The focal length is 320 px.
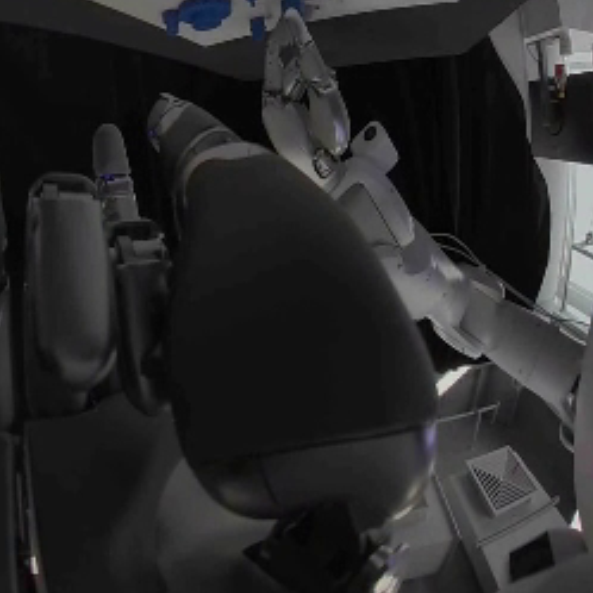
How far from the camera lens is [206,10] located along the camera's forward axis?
267 mm

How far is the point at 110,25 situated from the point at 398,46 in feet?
1.767

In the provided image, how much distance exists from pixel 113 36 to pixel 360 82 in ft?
3.200

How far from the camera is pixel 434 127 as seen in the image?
1.286 metres

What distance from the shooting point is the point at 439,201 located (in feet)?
4.477

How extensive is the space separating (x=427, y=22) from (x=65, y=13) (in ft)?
1.697

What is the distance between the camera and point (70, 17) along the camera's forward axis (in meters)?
0.223

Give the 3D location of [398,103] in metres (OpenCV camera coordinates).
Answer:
(0.439, -0.572, 1.176)

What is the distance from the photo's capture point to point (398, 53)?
608 mm

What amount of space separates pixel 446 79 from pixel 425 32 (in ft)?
2.897

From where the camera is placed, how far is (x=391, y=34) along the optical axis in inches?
18.96

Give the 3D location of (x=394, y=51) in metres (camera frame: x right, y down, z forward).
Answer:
(0.231, -0.385, 0.589)

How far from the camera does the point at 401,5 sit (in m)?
0.342

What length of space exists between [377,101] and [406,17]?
778mm

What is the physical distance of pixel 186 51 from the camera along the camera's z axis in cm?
43.8

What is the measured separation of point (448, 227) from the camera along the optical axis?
1.343 metres

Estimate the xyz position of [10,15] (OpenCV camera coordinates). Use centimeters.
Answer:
(-26.9, -21.3, 16.7)
